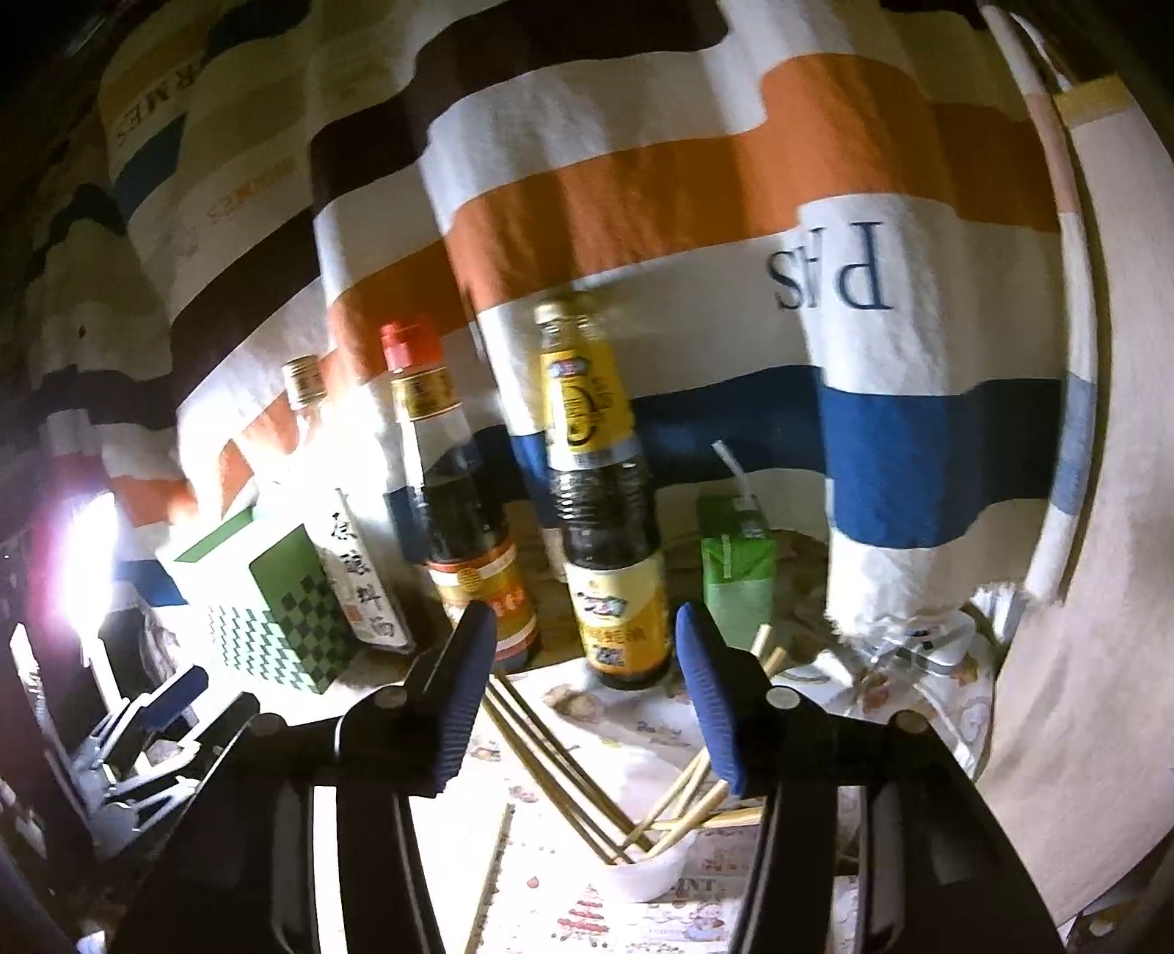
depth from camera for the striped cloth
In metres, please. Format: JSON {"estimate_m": 0.200}
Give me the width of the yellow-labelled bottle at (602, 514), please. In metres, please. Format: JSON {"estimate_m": 0.054}
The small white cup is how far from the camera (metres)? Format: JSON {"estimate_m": 0.200}
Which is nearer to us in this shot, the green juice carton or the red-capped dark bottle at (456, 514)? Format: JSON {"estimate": "green juice carton"}
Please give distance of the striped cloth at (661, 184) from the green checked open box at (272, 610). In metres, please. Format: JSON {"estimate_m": 0.391}
